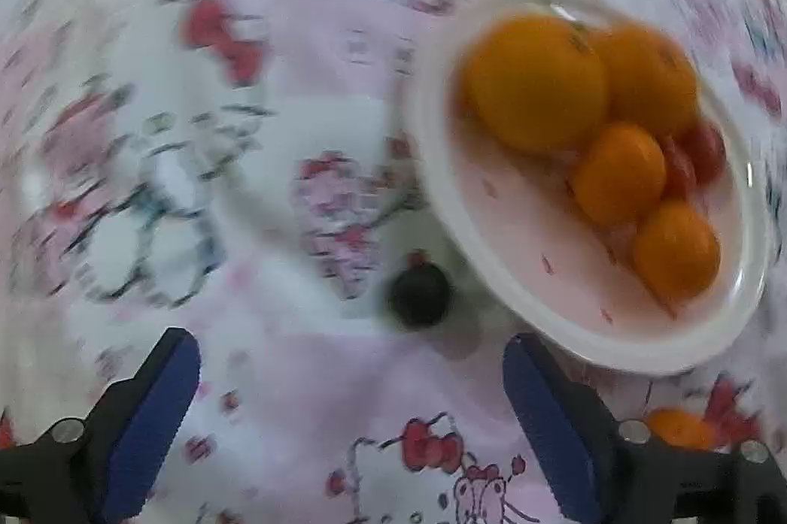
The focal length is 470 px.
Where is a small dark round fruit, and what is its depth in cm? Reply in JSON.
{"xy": [420, 293], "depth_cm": 16.1}
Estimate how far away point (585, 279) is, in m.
0.17
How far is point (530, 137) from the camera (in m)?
0.17
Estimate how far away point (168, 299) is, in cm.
15.0
